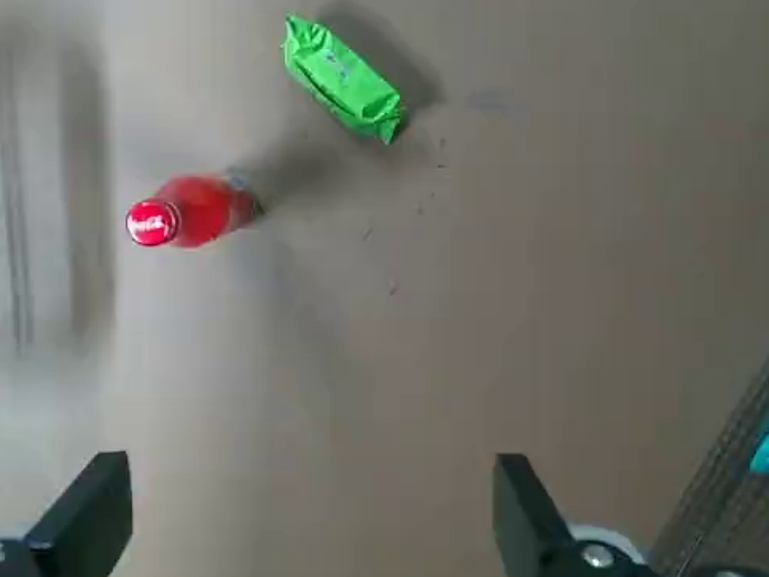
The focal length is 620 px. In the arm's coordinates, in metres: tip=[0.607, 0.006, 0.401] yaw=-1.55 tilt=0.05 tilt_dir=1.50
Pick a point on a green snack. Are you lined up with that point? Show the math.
Green snack: at (343, 80)
Where the gripper would land: (364, 255)
Error right in the picture ≈ -0.013 m
Error up in the picture ≈ 0.143 m
Picture right, in the arm's axes = (cos(yaw), sin(yaw)) = (cos(-1.55), sin(-1.55)) = (0.021, -1.000)
Picture up, in the arm's axes = (-sin(yaw), cos(yaw)) = (1.000, 0.021)
Move = error right × picture right + error up × picture up = -0.013 × (0.021, -1.000) + 0.143 × (1.000, 0.021) = (0.143, 0.016) m
Target = tip + move = (0.607, 0.006) + (0.143, 0.016) = (0.750, 0.022) m
Length of the move = √(0.143² + 0.016²) = 0.144 m
Lined up (within 0.02 m)? 0.144 ≥ 0.02, so no
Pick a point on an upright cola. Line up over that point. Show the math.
Upright cola: at (180, 219)
Where the gripper would land: (364, 255)
Error right in the picture ≈ -0.109 m
Error up in the picture ≈ 0.044 m
Picture right, in the arm's axes = (cos(yaw), sin(yaw)) = (cos(-1.55), sin(-1.55)) = (0.021, -1.000)
Picture up, in the arm's axes = (-sin(yaw), cos(yaw)) = (1.000, 0.021)
Move = error right × picture right + error up × picture up = -0.109 × (0.021, -1.000) + 0.044 × (1.000, 0.021) = (0.042, 0.110) m
Target = tip + move = (0.607, 0.006) + (0.042, 0.110) = (0.649, 0.116) m
Length of the move = √(0.042² + 0.110²) = 0.118 m
Lined up already (within 0.02 m)? 0.118 ≥ 0.02, so no
